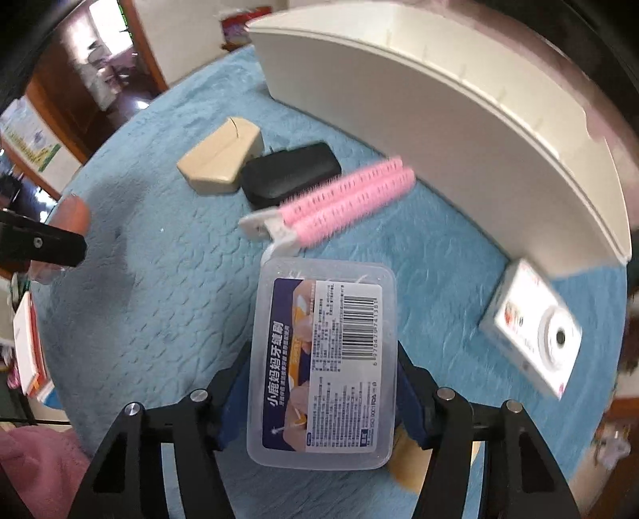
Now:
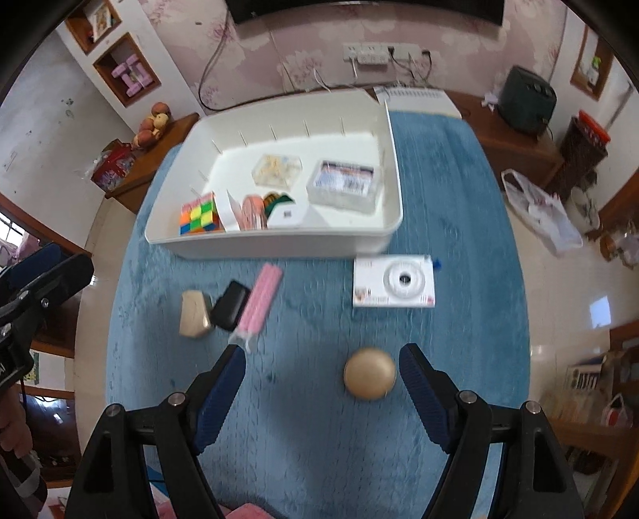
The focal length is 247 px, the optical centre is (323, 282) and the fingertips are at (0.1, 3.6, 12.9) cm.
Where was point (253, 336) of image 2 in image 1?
[290, 245]
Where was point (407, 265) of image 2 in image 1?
[568, 323]
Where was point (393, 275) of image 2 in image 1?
[554, 321]
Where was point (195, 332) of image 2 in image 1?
[199, 175]
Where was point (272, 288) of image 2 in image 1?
[380, 197]
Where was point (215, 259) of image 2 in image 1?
[312, 115]
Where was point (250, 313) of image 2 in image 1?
[316, 205]
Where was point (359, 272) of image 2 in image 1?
[521, 281]
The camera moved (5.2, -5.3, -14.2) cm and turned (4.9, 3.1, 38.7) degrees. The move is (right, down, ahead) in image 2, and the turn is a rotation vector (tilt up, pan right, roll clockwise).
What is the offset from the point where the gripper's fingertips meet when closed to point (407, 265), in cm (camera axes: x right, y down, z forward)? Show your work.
In image 1: (568, 323)
Lens distortion: too large to triangulate
Estimated depth ~ 25.4 cm
Right of the camera ~ 9.0 cm
Down from the camera ~ -1.8 cm
Offset = (right, down, depth) - fingertips = (9.0, -1.8, 25.4) - (0.1, 3.6, 12.9) = (8.9, -5.4, 12.5) cm
Between the fingers? no
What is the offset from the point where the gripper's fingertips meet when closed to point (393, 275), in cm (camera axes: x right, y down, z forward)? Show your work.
In image 1: (554, 321)
Lens distortion: too large to triangulate
Estimated depth ~ 25.2 cm
Right of the camera ~ 7.3 cm
Down from the camera ~ -0.7 cm
Offset = (right, down, depth) - fingertips = (7.3, -0.7, 25.2) - (0.1, 3.6, 12.9) = (7.2, -4.3, 12.3) cm
Between the fingers? no
